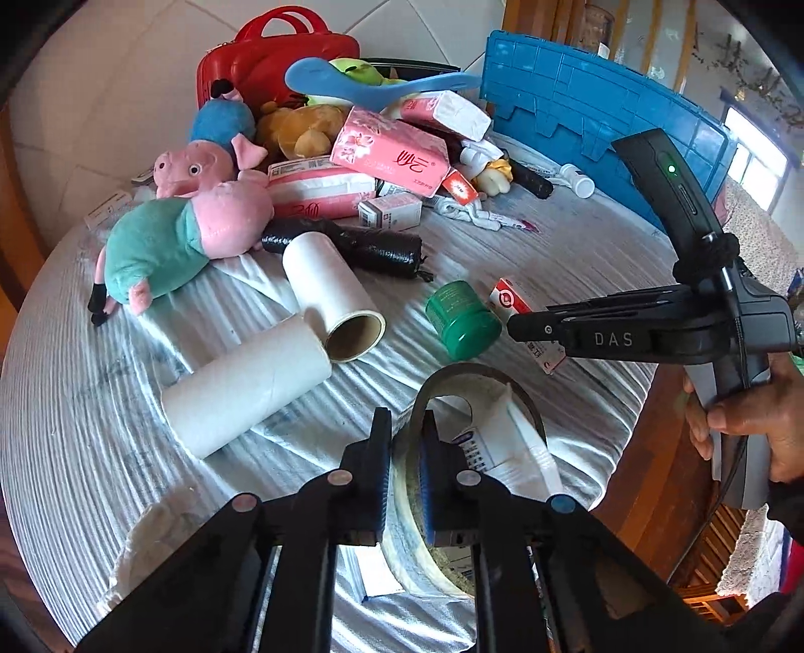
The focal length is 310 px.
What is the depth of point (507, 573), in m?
0.04
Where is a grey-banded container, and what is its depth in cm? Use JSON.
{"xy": [483, 377], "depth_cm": 14.4}
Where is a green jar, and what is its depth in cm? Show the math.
Position in the image: (463, 319)
Opposite edges: (439, 288), (483, 351)
Span in pixels = √((483 - 439)² + (351 - 288)²) = 77 px
Real span ≈ 5.2 cm
Distance from the camera = focal length · real span / span in pixels = 310 · 5.2 / 77 = 20.9 cm
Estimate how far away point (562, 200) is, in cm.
43.4
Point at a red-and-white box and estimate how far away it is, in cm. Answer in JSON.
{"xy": [510, 299], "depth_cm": 20.6}
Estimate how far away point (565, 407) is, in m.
0.20
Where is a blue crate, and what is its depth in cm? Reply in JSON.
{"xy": [603, 116], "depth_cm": 36.5}
